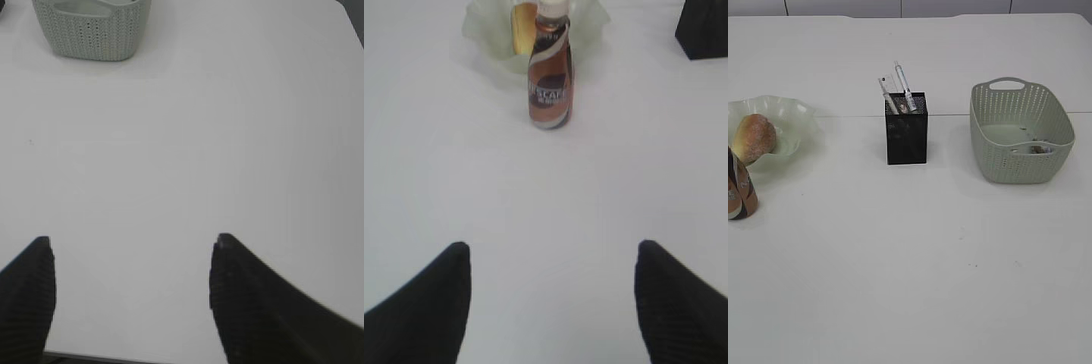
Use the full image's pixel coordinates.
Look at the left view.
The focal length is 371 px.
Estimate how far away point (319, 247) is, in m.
0.36
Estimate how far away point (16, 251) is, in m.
0.35
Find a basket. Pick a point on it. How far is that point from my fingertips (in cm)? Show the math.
Where the fingertips would meet: pixel (131, 246), depth ≈ 12.1 cm
Basket: pixel (92, 30), depth ≈ 47.2 cm
Ahead = object depth − fingertip depth = 47.2 − 12.1 = 35.1 cm
Right of the fingertips ≈ -5.3 cm
Down from the fingertips ≈ -19.9 cm
Total distance = √(ahead² + right² + down²) = √(35.1² + (-5.3)² + (-19.9)²) = 40.7 cm
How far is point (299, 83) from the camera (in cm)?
50.2
